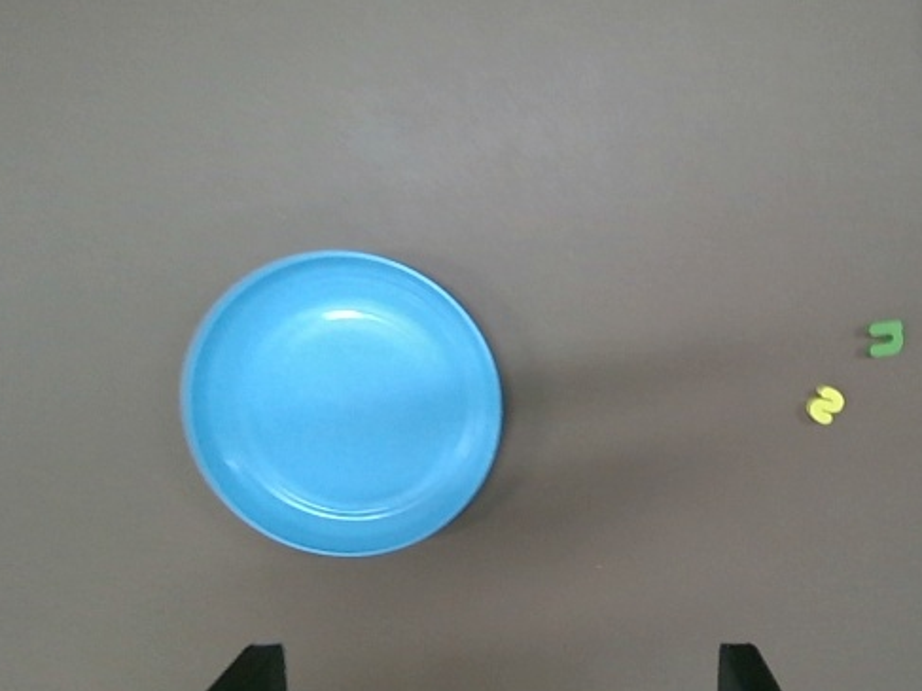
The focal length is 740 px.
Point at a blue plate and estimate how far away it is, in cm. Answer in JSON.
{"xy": [341, 398], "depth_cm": 48.1}
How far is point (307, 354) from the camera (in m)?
0.474
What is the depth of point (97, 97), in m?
0.443
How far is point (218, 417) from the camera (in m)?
0.468
